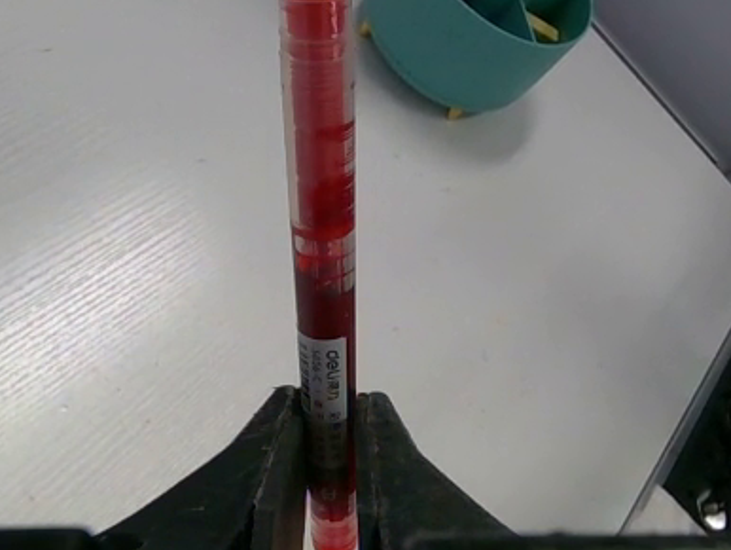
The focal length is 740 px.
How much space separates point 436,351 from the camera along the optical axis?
1.517ft

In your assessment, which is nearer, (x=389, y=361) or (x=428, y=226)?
(x=389, y=361)

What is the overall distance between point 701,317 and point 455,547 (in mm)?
627

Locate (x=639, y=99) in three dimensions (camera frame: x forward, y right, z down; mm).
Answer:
(696, 253, -161)

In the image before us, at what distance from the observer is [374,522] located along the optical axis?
0.263 feet

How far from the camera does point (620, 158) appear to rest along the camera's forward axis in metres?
0.641

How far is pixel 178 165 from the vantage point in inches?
17.20

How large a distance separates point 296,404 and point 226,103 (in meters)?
0.372

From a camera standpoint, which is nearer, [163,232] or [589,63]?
[163,232]

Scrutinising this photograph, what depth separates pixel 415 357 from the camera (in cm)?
45.3

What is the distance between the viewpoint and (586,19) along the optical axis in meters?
0.533

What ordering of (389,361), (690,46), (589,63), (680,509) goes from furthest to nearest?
1. (690,46)
2. (589,63)
3. (680,509)
4. (389,361)

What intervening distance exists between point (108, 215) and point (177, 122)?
0.261 feet

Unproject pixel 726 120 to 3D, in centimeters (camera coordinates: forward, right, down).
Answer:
(74.6, 35.9, -15.3)

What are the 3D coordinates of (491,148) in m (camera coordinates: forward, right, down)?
(0.569, 0.095, -0.095)

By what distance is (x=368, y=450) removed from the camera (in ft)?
0.346

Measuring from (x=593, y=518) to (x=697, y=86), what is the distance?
480 mm

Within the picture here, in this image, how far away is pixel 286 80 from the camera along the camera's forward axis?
0.100 metres

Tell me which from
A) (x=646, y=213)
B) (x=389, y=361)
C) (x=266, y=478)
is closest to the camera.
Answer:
(x=266, y=478)

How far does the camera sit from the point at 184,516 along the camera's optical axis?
82 millimetres

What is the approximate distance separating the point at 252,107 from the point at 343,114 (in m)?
0.394

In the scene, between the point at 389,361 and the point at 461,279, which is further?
the point at 461,279

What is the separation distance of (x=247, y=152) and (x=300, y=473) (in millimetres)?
361
